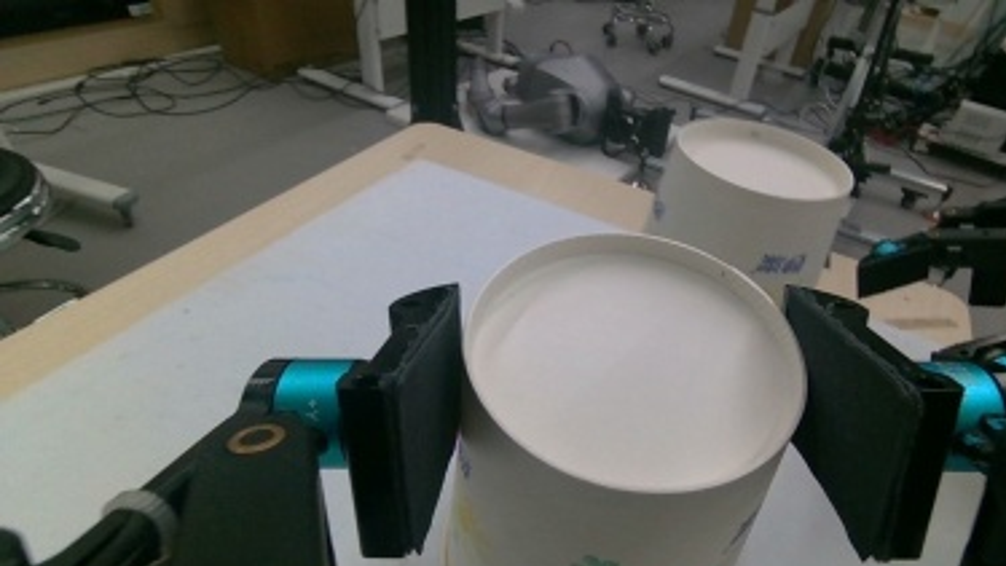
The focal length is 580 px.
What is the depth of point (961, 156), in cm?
242.0
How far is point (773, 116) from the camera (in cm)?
245.4
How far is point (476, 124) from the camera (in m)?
2.052
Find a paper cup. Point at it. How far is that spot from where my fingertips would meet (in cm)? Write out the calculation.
Where the fingertips would meet: pixel (618, 360), depth ≈ 11.4 cm
Paper cup: pixel (755, 186), depth ≈ 15.6 cm
Ahead = object depth − fingertip depth = 15.6 − 11.4 = 4.2 cm
Right of the fingertips ≈ 4.0 cm
Down from the fingertips ≈ -4.4 cm
Total distance = √(ahead² + right² + down²) = √(4.2² + 4.0² + (-4.4)²) = 7.3 cm
